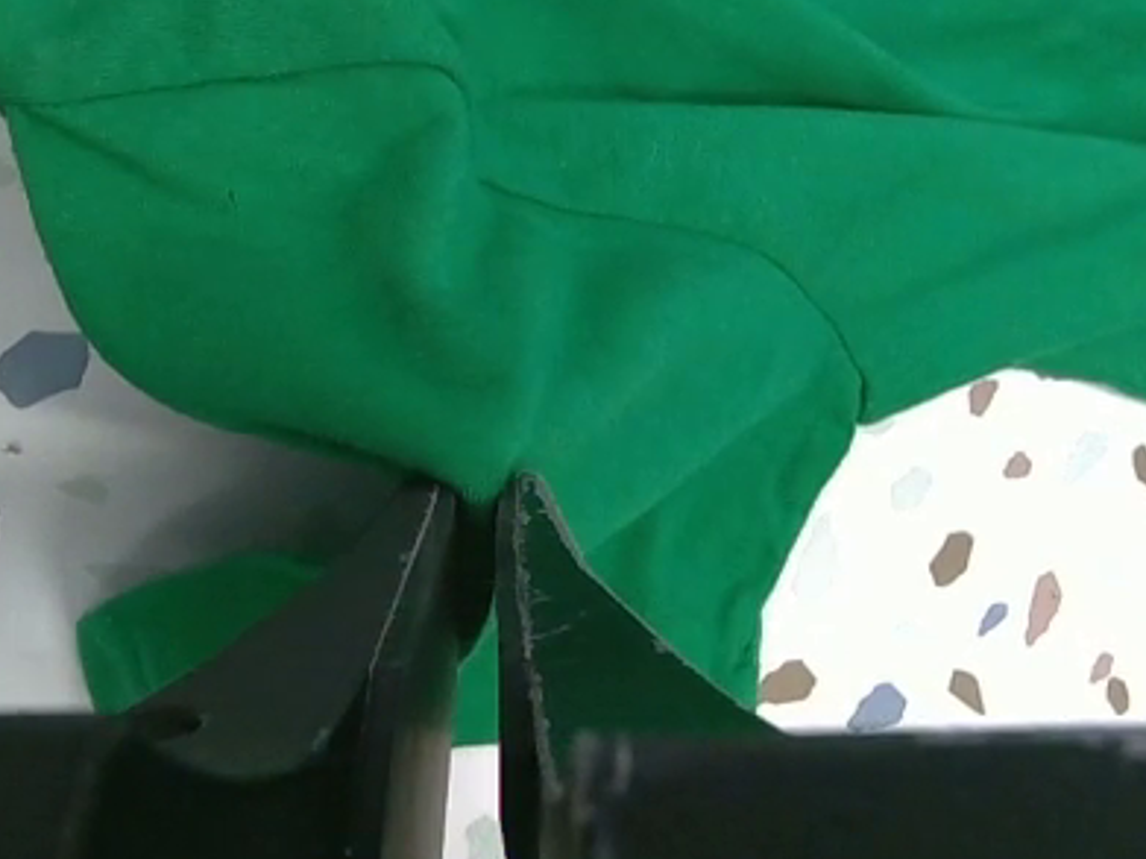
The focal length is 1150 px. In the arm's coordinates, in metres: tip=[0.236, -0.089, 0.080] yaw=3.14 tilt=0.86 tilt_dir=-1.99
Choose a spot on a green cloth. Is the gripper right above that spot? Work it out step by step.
Green cloth: pixel (622, 118)
Where the gripper would land: (398, 446)
Gap right in the image ≈ 0.055 m
Gap up in the image ≈ 0.054 m
Image right, in the arm's axes = (cos(yaw), sin(yaw)) = (cos(3.14), sin(3.14)) = (-1.000, 0.002)
Image up, in the arm's axes = (-sin(yaw), cos(yaw)) = (-0.002, -1.000)
Move = gap right · image right + gap up · image up = 0.055 · (-1.000, 0.002) + 0.054 · (-0.002, -1.000) = (-0.055, -0.054) m
New position = tip + move = (0.236, -0.089) + (-0.055, -0.054) = (0.181, -0.143) m
Distance to move = √((-0.055)² + (-0.054)²) = 0.077 m
Lined up (within 0.02 m)? 0.077 ≥ 0.02, so no
